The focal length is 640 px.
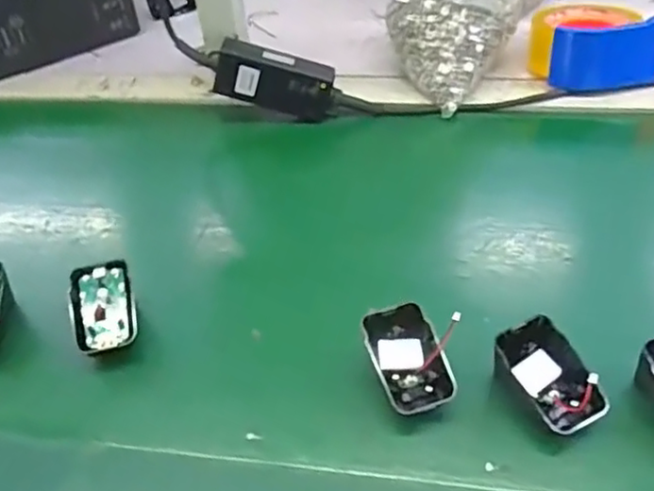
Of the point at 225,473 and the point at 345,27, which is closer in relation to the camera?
the point at 225,473

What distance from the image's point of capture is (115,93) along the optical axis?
0.71 meters

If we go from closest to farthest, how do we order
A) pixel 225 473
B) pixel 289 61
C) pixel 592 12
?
pixel 225 473, pixel 289 61, pixel 592 12

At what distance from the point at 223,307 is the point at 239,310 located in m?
0.02

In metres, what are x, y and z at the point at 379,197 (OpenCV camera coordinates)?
(0.057, -0.051, 0.697)

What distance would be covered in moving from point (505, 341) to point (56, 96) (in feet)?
1.97

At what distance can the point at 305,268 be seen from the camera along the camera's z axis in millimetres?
705

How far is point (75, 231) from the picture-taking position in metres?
0.56

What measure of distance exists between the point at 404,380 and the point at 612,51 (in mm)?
429

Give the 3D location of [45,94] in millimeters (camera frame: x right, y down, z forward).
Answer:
(-332, -178, 753)

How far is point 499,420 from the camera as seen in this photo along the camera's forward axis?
1.360ft

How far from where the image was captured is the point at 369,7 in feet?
2.80

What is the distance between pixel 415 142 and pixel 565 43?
0.17m

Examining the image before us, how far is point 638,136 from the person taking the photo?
636 millimetres

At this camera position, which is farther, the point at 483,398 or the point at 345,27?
the point at 345,27

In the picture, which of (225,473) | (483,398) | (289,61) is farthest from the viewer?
(289,61)

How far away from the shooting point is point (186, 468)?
15.15 inches

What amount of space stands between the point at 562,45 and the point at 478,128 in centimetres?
11.4

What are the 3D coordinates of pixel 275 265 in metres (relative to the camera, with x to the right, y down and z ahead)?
(-0.057, 0.022, 0.704)

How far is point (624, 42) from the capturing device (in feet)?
2.10

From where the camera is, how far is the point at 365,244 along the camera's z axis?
2.308ft

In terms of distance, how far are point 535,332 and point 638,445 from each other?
0.297ft

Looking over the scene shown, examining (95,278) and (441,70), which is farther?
(441,70)
